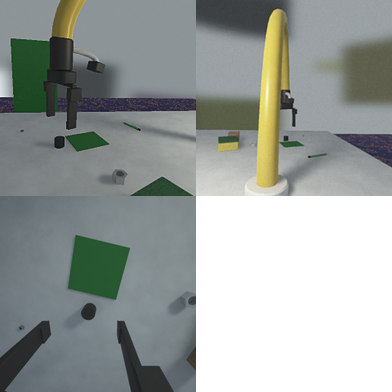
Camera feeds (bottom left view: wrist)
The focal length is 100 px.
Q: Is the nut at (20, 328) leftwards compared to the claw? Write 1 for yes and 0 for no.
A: 1
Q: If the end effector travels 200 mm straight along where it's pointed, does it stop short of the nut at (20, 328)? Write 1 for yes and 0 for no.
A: 0
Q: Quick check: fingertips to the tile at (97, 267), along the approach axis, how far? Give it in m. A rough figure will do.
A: 0.07
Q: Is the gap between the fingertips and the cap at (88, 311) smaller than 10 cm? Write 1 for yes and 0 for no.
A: 1
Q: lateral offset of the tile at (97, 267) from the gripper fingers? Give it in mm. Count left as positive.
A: -17
